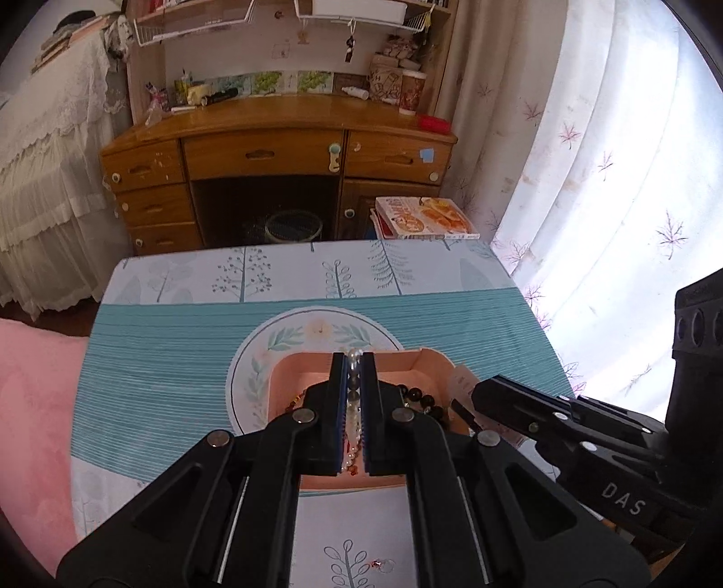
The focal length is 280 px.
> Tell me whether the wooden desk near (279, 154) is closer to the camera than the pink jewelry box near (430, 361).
no
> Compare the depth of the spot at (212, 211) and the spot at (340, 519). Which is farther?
the spot at (212, 211)
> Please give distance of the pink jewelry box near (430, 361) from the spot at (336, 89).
119 cm
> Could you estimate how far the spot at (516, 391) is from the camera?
12 cm
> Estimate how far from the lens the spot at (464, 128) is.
74 cm
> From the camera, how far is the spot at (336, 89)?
100 cm
